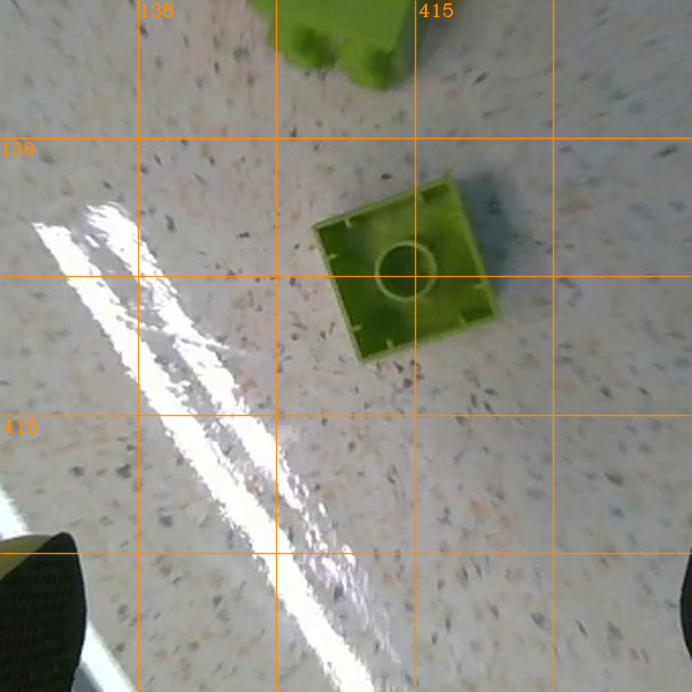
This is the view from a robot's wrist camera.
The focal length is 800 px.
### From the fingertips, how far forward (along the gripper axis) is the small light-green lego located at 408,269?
8.7 cm more.

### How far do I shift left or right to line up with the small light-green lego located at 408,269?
From here, 0.6 cm to the right.

